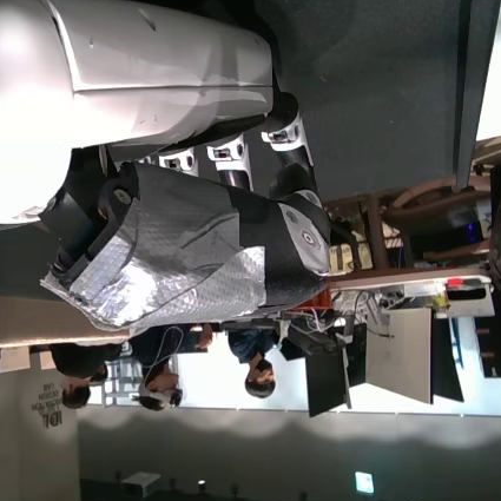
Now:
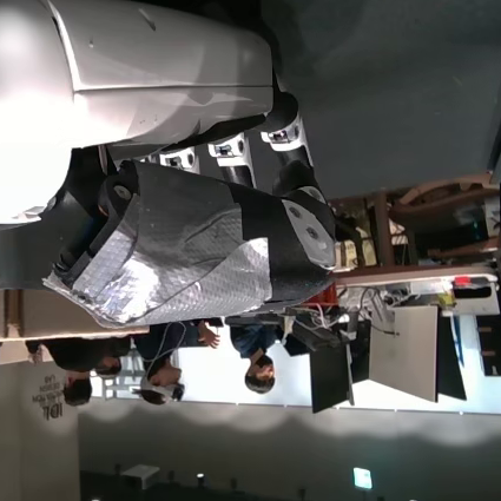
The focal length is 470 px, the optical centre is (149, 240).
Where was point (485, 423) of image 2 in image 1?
[485, 425]
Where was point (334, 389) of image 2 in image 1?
[331, 393]
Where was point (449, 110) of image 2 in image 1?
[401, 117]
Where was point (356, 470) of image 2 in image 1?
[358, 475]
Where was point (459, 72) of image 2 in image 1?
[401, 82]
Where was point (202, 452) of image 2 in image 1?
[202, 458]
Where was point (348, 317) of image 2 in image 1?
[344, 321]
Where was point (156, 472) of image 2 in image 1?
[157, 479]
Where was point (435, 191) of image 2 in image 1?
[428, 194]
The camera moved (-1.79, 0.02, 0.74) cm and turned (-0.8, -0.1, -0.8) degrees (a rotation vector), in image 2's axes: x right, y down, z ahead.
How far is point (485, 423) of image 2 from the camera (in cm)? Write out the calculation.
Match in image 1: (485, 425)
Lens distortion: small
Without the rotation = (485, 425) rotated by (0.8, 0.1, 0.8) degrees = (482, 422)
Parallax in x = 482 − 485 = -3 px, too small to triangulate
Depth by eye ≈ 360.9 cm
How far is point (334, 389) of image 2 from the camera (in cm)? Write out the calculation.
Match in image 1: (331, 393)
Lens distortion: small
Without the rotation = (331, 393) rotated by (0.8, 0.1, 0.8) degrees = (329, 388)
Parallax in x = 329 − 334 = -5 px, too small to triangulate
Depth by eye ≈ 179.9 cm
